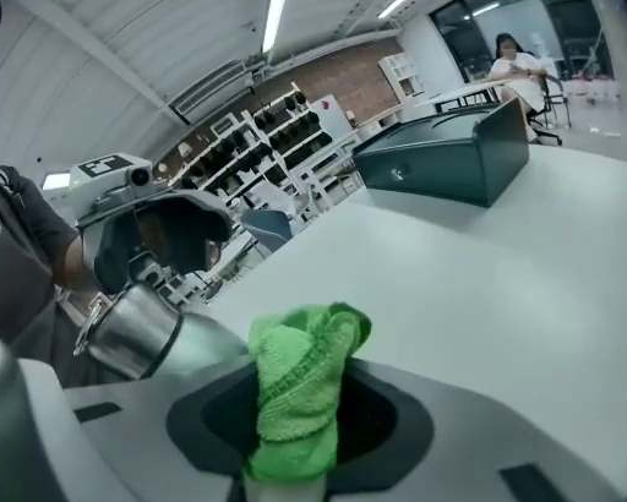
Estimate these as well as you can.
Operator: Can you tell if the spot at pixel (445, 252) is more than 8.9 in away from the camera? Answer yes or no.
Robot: no
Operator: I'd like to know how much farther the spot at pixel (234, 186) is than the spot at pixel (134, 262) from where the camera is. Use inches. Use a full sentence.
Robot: The range offset of the spot at pixel (234, 186) beyond the spot at pixel (134, 262) is 109.3 in.
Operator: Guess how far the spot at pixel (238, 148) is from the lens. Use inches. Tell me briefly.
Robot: The spot at pixel (238, 148) sits 108.9 in from the camera.
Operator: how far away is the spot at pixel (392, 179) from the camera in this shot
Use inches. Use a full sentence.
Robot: The spot at pixel (392, 179) is at a depth of 10.9 in.
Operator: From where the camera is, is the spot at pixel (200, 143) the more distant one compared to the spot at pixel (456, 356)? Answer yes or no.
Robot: yes
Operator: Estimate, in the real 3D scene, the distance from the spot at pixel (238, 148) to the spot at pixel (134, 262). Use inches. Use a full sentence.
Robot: Measured in 3D, the distance from the spot at pixel (238, 148) to the spot at pixel (134, 262) is 130.7 in.
